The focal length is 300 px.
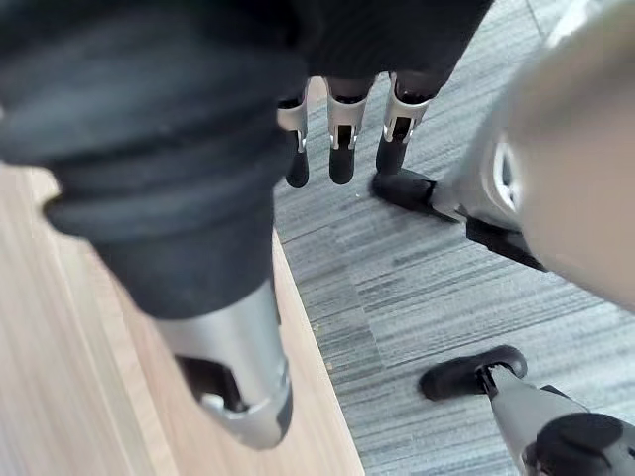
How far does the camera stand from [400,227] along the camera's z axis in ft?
1.93

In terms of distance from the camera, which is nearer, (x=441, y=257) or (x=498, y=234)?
(x=498, y=234)

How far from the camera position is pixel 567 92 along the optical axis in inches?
3.69

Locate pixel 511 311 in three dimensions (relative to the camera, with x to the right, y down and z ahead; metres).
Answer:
(0.373, 0.116, 0.553)

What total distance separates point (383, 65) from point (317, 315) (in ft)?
1.94

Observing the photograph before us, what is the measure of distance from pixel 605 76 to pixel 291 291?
0.56m

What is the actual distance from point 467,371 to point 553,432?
0.29m

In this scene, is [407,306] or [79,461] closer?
[79,461]

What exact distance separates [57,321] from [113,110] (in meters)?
0.22

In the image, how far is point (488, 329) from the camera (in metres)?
0.56

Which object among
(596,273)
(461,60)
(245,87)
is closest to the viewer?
(245,87)

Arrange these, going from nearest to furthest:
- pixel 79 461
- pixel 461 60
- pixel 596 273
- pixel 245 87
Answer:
pixel 245 87
pixel 596 273
pixel 79 461
pixel 461 60

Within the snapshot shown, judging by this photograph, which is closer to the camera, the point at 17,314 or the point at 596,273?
the point at 596,273

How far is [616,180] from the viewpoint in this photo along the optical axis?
0.08 meters

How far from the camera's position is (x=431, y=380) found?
57.7 centimetres

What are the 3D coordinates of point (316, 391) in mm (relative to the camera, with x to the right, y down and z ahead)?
(13, 273, 576)

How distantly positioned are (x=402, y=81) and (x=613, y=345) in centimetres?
68.5

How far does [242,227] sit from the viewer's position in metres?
0.05

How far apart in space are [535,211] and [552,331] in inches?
22.37

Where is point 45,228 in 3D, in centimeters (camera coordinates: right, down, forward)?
(-17.0, -1.3, 19.3)

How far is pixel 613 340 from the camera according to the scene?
0.52m

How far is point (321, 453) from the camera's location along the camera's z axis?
0.57 meters

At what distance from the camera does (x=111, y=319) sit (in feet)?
0.69
